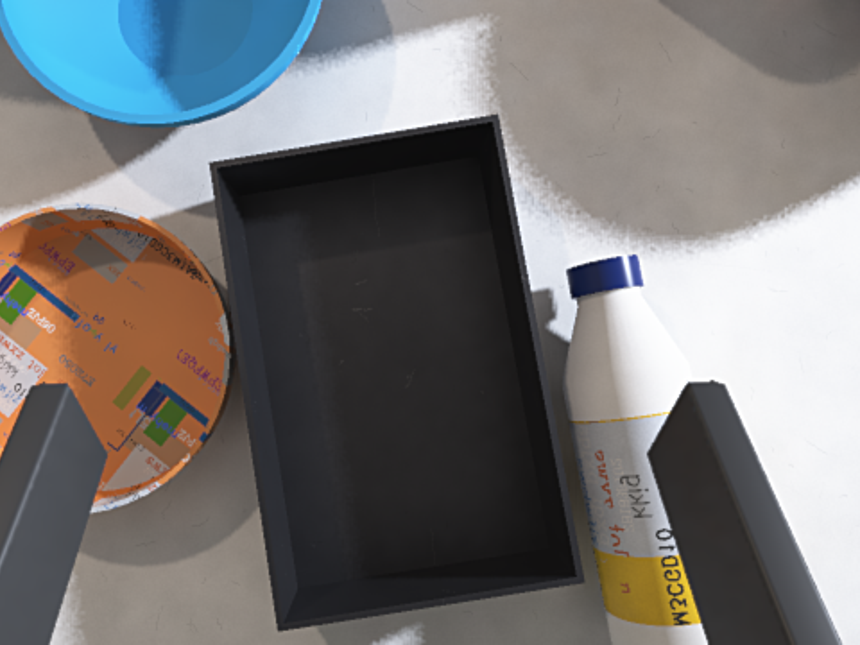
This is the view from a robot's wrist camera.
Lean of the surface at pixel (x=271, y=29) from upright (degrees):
55 degrees
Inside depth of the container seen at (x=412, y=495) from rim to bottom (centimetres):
4.3 cm
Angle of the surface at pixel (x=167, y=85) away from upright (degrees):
58 degrees
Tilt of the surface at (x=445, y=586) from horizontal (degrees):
90 degrees
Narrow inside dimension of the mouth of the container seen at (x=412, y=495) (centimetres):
11.5 cm
